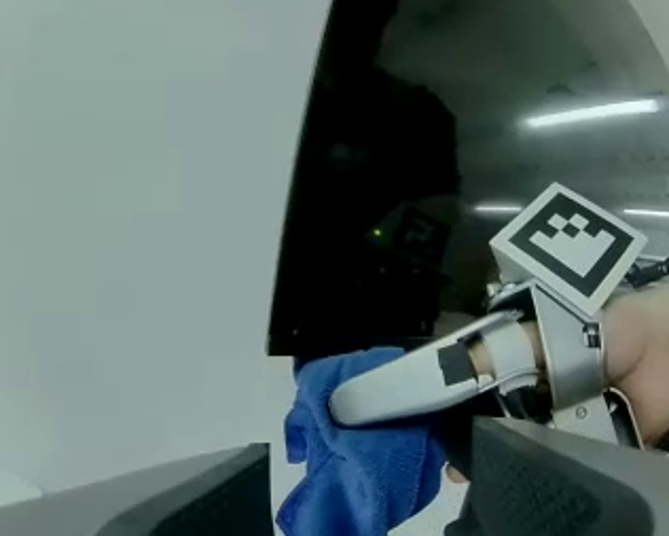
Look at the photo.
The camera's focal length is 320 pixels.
Input: depth of the point at <494, 320>
Output: The distance from the camera to the point at <494, 320> is 150 mm.
Input: what's the real distance the point at <593, 337> to the point at <494, 320>
Output: The point at <494, 320> lies at a distance from the point at <593, 337> of about 51 mm.
Input: Please tell me the depth of the point at <526, 356> as seen from the camera.
Output: In camera coordinates, the point at <526, 356> has a depth of 138 mm.
